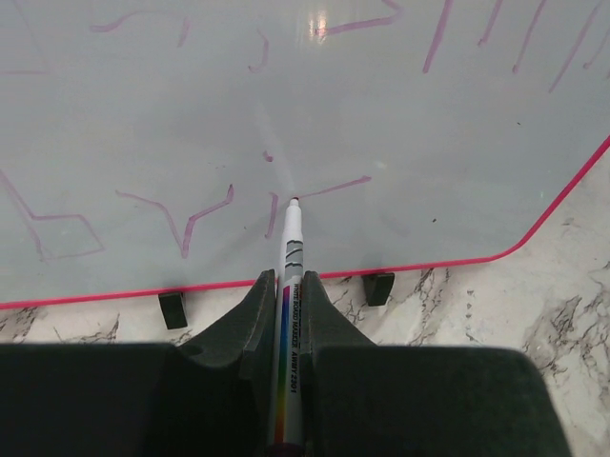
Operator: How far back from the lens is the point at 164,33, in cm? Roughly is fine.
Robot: 12
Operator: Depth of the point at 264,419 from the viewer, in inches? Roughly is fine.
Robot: 3
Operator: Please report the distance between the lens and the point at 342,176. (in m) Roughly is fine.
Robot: 0.19
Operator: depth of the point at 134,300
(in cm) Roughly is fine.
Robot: 25
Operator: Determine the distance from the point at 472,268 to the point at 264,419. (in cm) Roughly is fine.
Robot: 27
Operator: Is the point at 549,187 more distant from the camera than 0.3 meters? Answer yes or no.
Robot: No.
